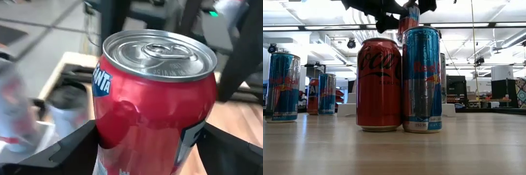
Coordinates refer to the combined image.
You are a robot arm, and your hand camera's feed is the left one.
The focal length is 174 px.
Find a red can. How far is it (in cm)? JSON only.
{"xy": [149, 113], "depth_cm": 7.0}
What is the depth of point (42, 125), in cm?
32.5
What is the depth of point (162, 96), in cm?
6.9
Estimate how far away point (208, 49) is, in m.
0.09
